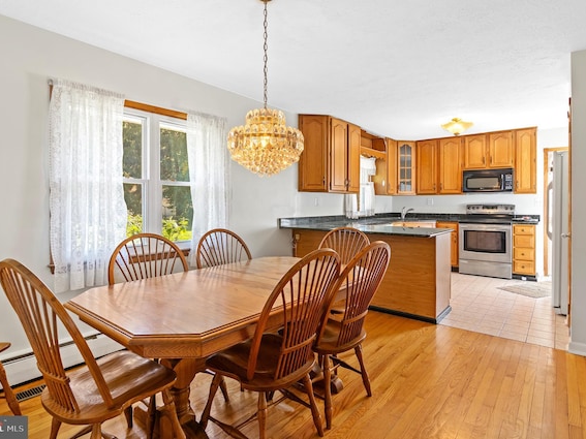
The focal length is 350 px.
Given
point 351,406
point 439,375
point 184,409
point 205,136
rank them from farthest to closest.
1. point 205,136
2. point 439,375
3. point 351,406
4. point 184,409

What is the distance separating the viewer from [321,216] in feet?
16.3

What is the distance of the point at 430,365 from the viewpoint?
8.21 ft

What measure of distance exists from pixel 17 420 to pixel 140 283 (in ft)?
2.87

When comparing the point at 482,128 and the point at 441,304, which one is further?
the point at 482,128

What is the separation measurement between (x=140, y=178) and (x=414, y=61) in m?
2.47

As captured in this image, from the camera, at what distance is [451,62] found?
282 cm

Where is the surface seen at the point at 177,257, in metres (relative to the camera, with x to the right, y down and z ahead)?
(-1.02, 0.34, 3.03)

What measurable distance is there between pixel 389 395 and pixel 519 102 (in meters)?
3.58

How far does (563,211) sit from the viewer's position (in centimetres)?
349

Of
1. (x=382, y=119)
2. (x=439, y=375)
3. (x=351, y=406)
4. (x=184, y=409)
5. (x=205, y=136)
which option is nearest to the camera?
(x=184, y=409)

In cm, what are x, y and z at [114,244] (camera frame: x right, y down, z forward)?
(-135, 19, 258)

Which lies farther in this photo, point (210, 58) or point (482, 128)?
point (482, 128)

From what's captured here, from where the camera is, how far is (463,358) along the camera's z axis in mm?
2604

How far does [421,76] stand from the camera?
3.14 metres

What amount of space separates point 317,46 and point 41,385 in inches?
117

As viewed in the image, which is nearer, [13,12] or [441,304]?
[13,12]

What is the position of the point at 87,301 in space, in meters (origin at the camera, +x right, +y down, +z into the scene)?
(-0.97, 0.38, 1.61)

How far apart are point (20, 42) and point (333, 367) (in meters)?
2.86

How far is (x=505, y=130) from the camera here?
17.7 ft

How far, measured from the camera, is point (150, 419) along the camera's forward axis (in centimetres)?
161

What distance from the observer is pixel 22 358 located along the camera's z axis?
2.23m

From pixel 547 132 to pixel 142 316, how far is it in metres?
6.18
